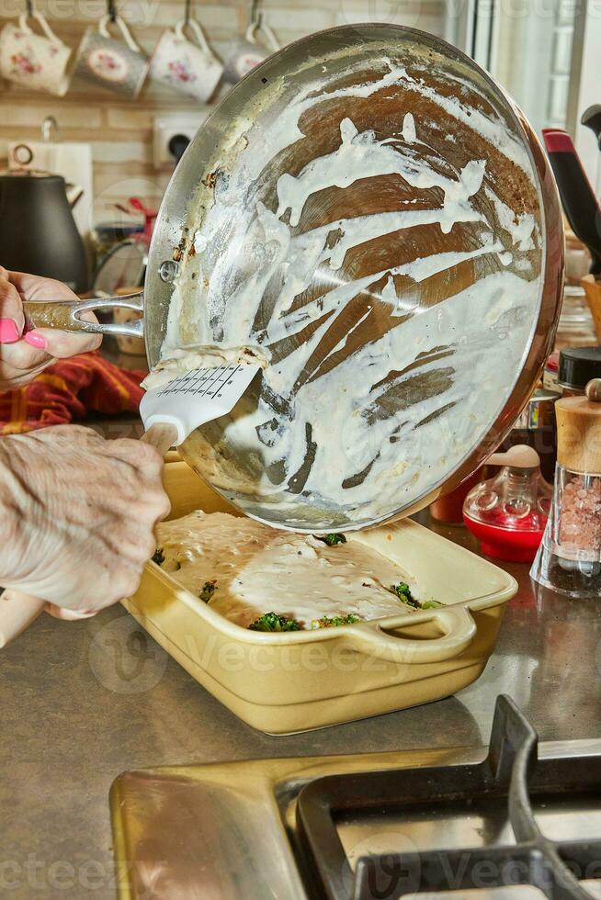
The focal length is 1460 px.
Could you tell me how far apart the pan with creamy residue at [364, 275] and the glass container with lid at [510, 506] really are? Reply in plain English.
7.9 inches
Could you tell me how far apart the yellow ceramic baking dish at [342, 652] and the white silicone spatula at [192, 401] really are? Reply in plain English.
5.9 inches
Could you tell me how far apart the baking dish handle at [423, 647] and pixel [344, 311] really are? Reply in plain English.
9.2 inches
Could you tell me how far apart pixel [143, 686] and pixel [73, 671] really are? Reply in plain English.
1.7 inches
